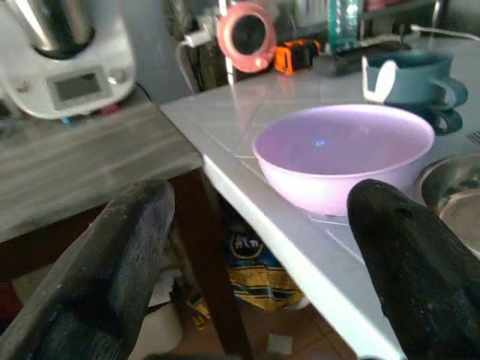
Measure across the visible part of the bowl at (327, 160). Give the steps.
True size ≈ 13.4 cm
Edge pixels: (271, 185), (422, 119)
Apparent size = √((422 - 271)² + (185 - 119)²) = 165 px
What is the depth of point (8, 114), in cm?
76.0
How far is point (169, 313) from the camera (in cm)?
83.7
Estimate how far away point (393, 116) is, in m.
0.274
